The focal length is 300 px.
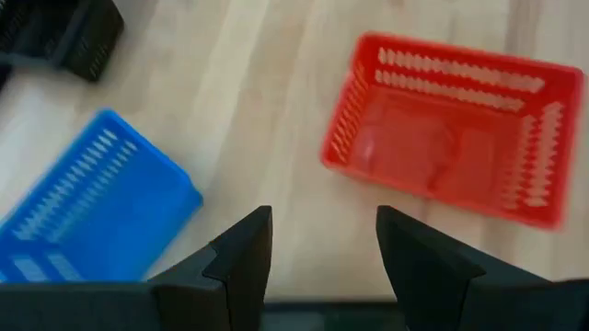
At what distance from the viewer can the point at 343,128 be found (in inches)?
9.38

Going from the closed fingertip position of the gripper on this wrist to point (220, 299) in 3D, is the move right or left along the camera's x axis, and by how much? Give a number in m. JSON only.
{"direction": "left", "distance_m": 0.025}

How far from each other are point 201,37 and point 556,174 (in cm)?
34.0

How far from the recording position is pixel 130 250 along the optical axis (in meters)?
0.278

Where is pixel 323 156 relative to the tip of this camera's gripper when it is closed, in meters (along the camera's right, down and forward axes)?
(0.008, -0.027, 0.100)

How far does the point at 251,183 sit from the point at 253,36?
160 millimetres

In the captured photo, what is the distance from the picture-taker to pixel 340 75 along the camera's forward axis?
288 mm

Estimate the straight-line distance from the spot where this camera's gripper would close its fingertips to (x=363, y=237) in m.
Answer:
0.150

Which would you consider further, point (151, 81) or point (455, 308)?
point (151, 81)

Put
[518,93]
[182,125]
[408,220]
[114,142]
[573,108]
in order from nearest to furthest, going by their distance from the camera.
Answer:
[408,220] → [573,108] → [518,93] → [114,142] → [182,125]

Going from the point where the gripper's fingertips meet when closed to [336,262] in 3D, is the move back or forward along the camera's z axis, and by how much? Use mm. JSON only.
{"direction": "forward", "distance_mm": 136}

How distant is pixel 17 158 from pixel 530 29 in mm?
538

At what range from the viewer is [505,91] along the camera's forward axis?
9.03 inches

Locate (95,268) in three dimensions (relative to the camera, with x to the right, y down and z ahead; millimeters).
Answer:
(-190, 95, 278)

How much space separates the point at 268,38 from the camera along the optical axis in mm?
312

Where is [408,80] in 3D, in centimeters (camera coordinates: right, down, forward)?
(9.6, -7.6, 25.7)

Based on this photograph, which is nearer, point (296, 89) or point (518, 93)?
point (518, 93)

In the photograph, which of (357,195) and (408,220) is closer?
(408,220)

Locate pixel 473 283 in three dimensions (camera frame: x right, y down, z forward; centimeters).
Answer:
(3.3, 2.1, 5.5)

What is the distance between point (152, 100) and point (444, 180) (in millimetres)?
297

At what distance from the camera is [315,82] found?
291mm

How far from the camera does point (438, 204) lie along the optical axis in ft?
0.800

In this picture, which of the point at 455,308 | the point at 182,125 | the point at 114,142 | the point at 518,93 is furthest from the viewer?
the point at 182,125

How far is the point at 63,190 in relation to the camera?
263mm

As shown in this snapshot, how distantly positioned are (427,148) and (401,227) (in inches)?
7.62

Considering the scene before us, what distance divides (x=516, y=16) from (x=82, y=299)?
36.6 cm

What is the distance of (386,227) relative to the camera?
9.3 centimetres
